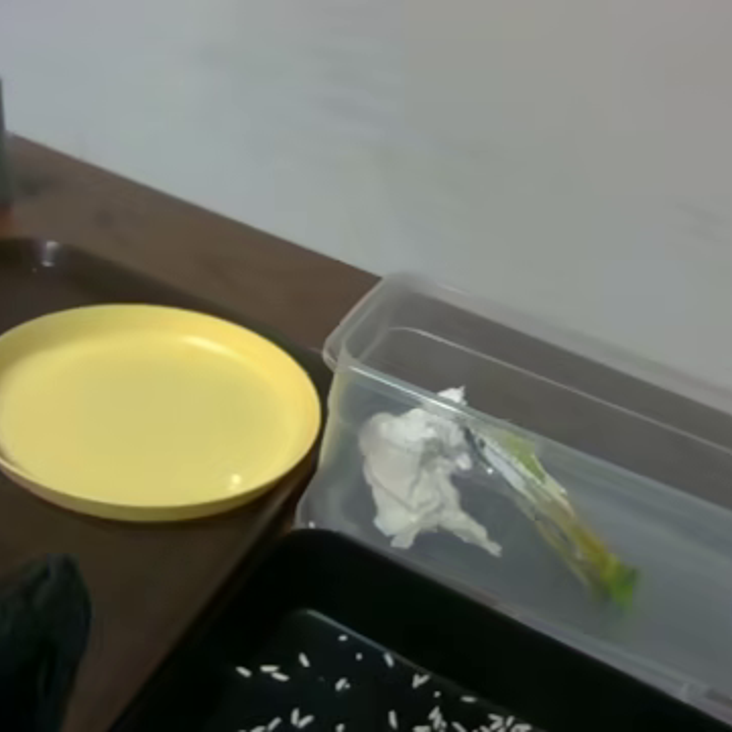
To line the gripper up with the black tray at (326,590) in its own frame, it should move 3.3 centimeters to the left and 13.9 centimeters down.
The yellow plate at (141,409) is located 31.3 centimeters from the end effector's fingertips.
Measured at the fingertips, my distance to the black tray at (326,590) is 20.6 centimeters.
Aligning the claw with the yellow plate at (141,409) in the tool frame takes 14.7 centimeters to the left and 10.7 centimeters down.
